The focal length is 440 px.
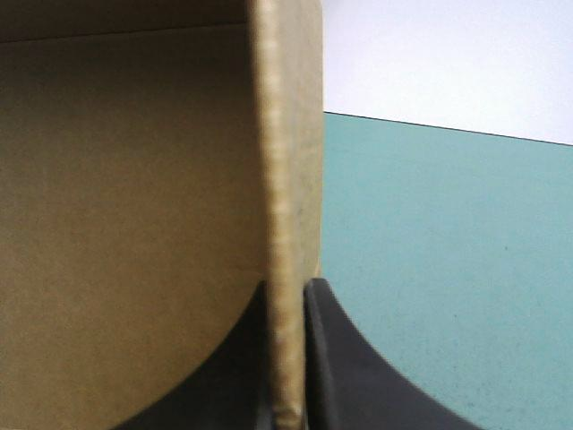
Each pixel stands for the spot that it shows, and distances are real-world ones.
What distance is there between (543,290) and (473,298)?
6.4 centimetres

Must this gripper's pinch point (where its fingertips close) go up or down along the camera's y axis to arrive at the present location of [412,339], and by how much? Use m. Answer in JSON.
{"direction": "down", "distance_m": 0.092}

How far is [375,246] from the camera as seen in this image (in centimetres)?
42.6

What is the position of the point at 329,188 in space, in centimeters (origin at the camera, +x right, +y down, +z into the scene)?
(4.6, -0.6, 46.2)

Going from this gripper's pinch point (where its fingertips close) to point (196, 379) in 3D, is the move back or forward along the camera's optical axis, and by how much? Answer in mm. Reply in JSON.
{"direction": "back", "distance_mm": 49}

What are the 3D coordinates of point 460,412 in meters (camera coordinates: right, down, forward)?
(0.137, 0.171, 0.349)

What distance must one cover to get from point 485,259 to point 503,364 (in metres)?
0.093

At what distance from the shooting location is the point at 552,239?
0.426 metres

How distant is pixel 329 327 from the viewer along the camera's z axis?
9.1 centimetres

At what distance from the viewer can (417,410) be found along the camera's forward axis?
0.064 metres

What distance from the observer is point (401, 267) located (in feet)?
1.357

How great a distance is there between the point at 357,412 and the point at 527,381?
0.370 m

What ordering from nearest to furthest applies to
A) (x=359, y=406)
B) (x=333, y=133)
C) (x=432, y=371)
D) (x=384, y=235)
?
(x=359, y=406), (x=432, y=371), (x=384, y=235), (x=333, y=133)

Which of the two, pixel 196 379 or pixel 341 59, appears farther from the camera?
pixel 341 59

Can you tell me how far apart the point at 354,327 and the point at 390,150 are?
413 mm

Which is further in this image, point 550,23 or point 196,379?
point 550,23

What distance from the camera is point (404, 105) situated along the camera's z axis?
20.28 inches

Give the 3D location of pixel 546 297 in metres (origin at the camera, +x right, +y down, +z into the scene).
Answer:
(0.231, 0.092, 0.396)

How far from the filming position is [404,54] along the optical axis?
0.554m

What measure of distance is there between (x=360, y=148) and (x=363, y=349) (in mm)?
419

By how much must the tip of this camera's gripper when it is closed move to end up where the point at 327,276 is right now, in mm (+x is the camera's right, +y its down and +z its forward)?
(37, 44, 288)

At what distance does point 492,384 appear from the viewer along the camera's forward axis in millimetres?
359

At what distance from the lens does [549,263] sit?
0.413 m

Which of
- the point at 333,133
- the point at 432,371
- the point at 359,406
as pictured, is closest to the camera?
the point at 359,406

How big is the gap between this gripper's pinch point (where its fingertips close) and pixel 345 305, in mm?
286

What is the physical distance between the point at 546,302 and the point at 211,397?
411 mm

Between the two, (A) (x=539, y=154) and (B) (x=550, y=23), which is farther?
(B) (x=550, y=23)
